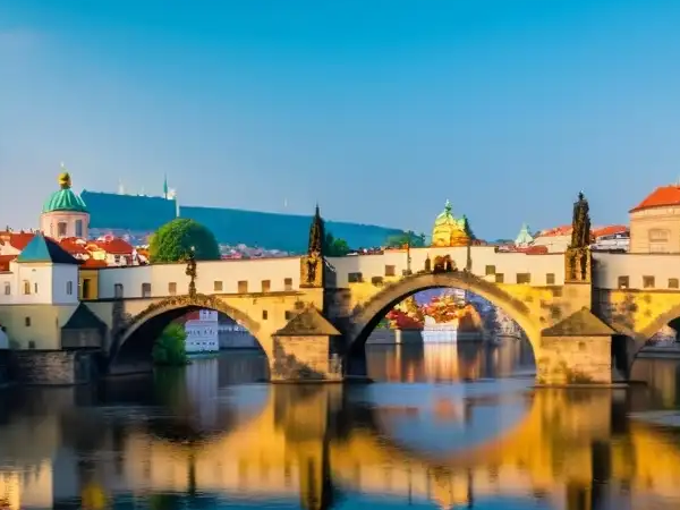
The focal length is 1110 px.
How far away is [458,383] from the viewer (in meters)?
70.6

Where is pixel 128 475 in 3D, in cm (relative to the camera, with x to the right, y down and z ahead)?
(-600, 626, 3125)

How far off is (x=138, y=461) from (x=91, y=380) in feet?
118

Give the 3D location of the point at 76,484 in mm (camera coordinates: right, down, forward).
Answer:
(-7107, 6193, 29711)

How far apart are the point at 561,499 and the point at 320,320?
38.3 meters

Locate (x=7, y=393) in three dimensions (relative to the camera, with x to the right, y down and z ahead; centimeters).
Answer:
(-1804, 755, 6008)

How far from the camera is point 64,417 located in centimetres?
4759

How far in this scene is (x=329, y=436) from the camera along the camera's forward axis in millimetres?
40019

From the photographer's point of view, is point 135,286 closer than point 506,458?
No

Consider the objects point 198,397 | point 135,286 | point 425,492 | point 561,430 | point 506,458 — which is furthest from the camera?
point 135,286

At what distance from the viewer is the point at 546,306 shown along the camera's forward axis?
61147 millimetres

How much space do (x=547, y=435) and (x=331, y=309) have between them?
28.5 meters

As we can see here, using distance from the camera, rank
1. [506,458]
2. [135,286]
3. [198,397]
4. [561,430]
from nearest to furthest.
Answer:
[506,458], [561,430], [198,397], [135,286]

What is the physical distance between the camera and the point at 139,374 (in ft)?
250

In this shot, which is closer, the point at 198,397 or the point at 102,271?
the point at 198,397

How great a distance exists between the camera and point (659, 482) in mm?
29268

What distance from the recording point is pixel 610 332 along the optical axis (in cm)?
5840

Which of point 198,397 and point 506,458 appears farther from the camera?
point 198,397

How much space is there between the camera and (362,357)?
2746 inches

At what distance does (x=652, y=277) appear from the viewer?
196 feet

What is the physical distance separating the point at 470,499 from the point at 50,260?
4787 cm

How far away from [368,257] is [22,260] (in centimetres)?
2241

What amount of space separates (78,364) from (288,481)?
3938 cm
